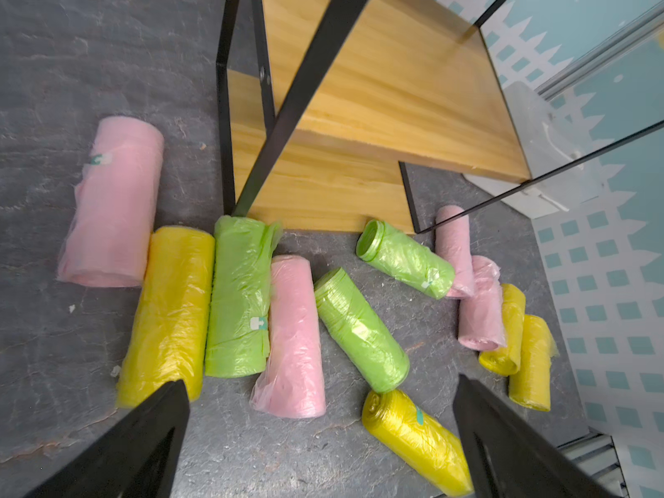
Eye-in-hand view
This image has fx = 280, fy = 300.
The camera is separated from pixel 212,264 by 24.8cm.
The camera is separated from pixel 342,306 by 29.6cm.
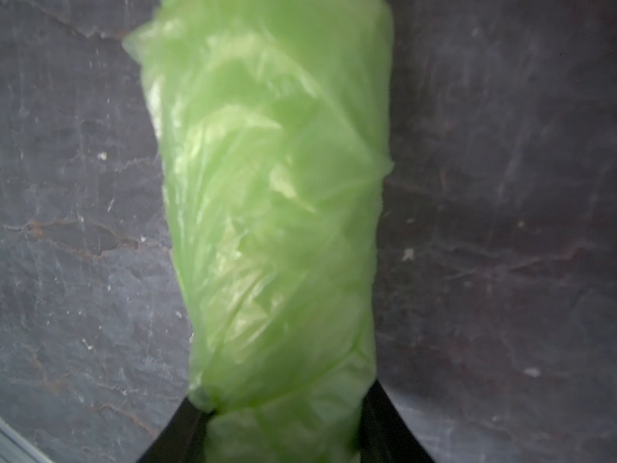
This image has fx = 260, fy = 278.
The camera is separated from pixel 381,409 by 7.5cm.
The camera is separated from pixel 48,269 by 13.5cm.
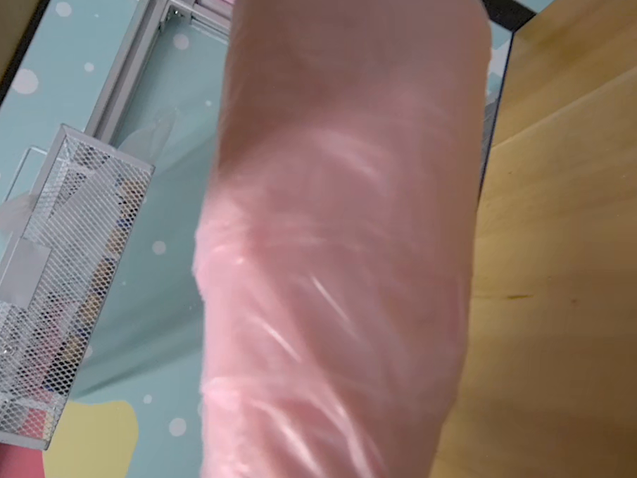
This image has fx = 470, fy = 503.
The camera is separated from pixel 117,372 by 53.9cm.
The camera is separated from pixel 80,29 by 58.8cm.
